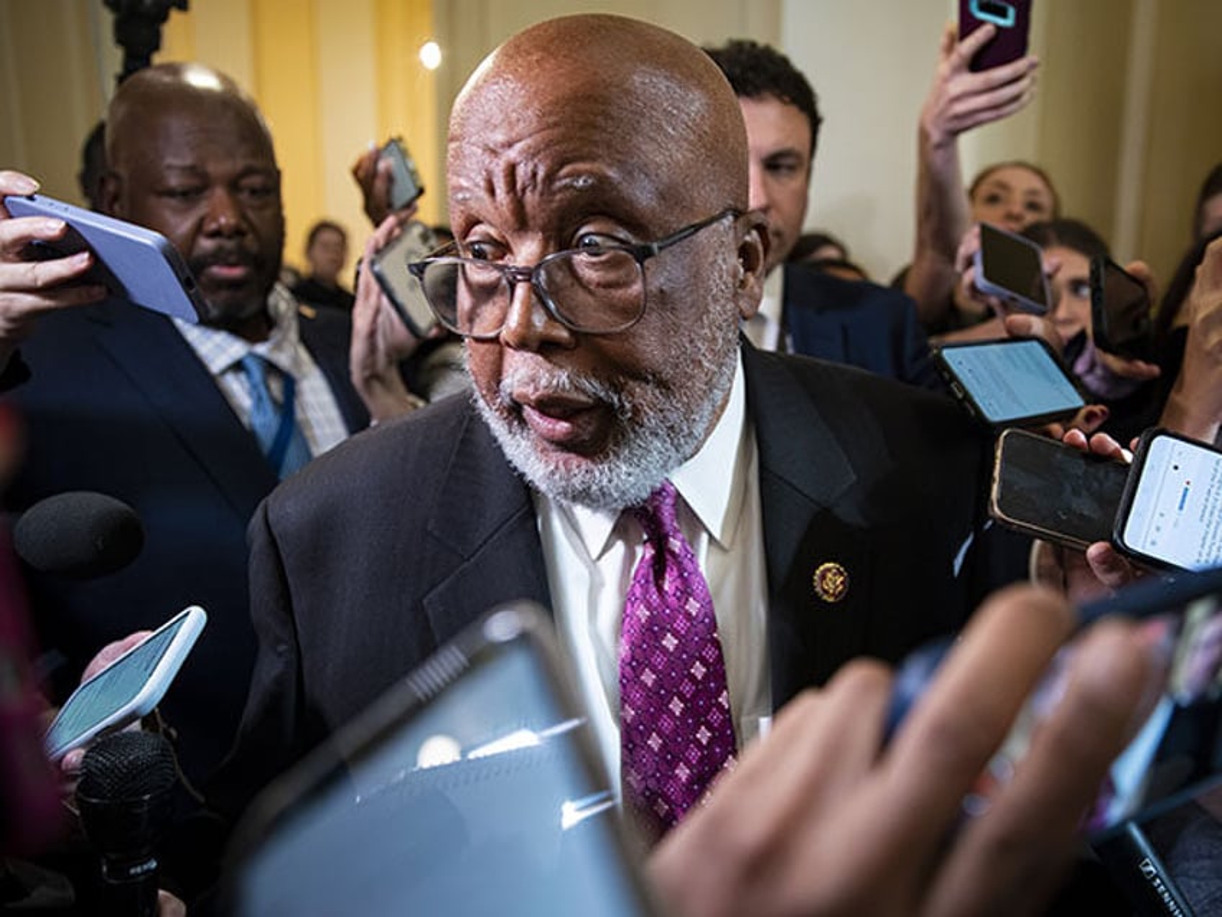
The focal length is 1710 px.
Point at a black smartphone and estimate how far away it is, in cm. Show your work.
Pixel: (1009, 381)
Edge pixels: (934, 362), (1085, 401)
Span in the image = sqrt((1085 - 934)^2 + (401 - 362)^2) = 156 px
Actual span: about 10.5 cm
Depth = focal length * actual span / span in the image = 1710 * 10.5 / 156 = 115.1 cm
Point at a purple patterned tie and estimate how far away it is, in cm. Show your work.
Pixel: (669, 676)
Edge pixels: (666, 483), (672, 824)
Span in the image = sqrt((672 - 666)^2 + (824 - 483)^2) = 341 px
Actual span: about 20.7 cm
Depth = focal length * actual span / span in the image = 1710 * 20.7 / 341 = 103.8 cm
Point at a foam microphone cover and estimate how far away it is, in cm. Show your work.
Pixel: (127, 795)
Edge pixels: (116, 862), (137, 731)
Span in the image = sqrt((137 - 116)^2 + (862 - 731)^2) = 133 px
Actual span: about 6.5 cm
Depth = focal length * actual span / span in the image = 1710 * 6.5 / 133 = 83.6 cm
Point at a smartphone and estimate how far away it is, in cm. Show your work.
Pixel: (126, 685)
Edge pixels: (48, 753), (206, 614)
Span in the image = sqrt((206 - 48)^2 + (753 - 614)^2) = 210 px
Actual span: about 10.9 cm
Depth = focal length * actual span / span in the image = 1710 * 10.9 / 210 = 88.8 cm
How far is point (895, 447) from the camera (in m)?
1.165
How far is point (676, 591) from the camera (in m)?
1.058
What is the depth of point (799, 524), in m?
1.105
